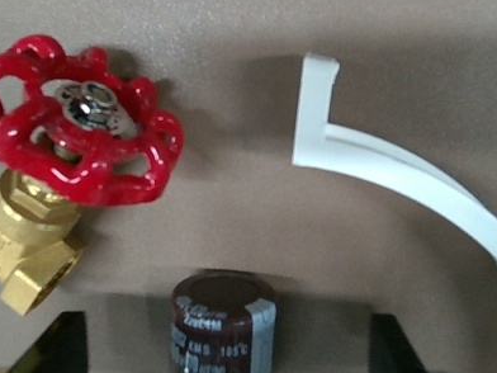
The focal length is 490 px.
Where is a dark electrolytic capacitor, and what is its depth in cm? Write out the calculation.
Location: (221, 359)
Edges: (170, 360), (272, 364)
Size in pixels = √((272 − 170)² + (364 − 360)²) = 102 px
True size ≈ 2.7 cm
Depth = focal length × true size ÷ size in pixels = 490 × 2.7 ÷ 102 = 13.0 cm
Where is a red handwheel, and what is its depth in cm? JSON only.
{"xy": [71, 118], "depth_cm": 11.0}
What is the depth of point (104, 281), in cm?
15.7
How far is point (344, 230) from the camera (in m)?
0.146
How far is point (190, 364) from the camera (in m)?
0.127
